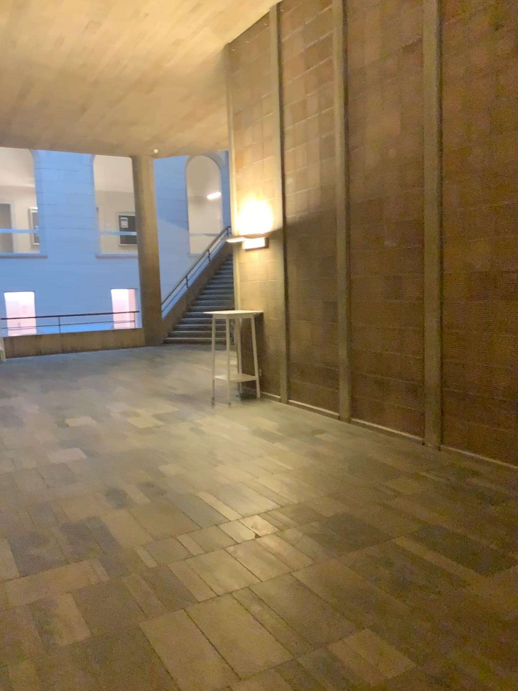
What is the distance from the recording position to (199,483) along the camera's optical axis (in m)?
4.40

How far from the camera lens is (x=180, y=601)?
2777mm

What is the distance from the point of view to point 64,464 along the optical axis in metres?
4.87

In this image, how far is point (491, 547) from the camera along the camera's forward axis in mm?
3252

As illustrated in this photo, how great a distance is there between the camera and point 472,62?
4.53 m

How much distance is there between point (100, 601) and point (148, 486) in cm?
157

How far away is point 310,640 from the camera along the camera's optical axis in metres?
2.46

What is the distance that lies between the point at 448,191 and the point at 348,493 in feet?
8.66

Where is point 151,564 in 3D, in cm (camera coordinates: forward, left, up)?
(316, 59, -124)

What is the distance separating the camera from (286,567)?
3.10m

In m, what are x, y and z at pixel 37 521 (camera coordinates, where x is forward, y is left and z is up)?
(3.78, 1.45, -1.20)

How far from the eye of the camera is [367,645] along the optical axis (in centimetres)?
241

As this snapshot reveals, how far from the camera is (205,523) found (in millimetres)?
3680

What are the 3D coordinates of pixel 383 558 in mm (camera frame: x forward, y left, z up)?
(3148, -687, -1210)

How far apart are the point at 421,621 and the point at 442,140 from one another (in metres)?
3.83

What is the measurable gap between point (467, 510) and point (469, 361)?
1396 millimetres
